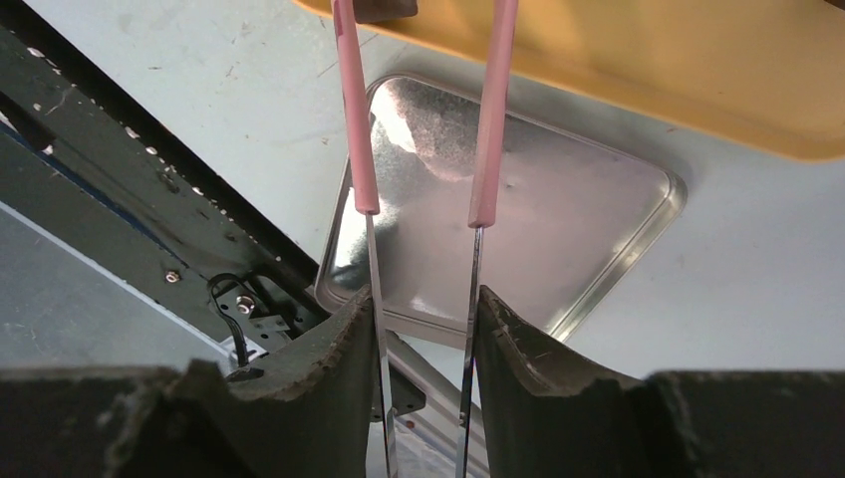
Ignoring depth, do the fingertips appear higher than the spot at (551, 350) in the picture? Yes.
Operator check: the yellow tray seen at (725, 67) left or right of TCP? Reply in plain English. Horizontally, the yellow tray is offset from the gripper to the right.
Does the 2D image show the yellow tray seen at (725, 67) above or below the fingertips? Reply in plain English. In the 2D image, the yellow tray seen at (725, 67) is above the fingertips.
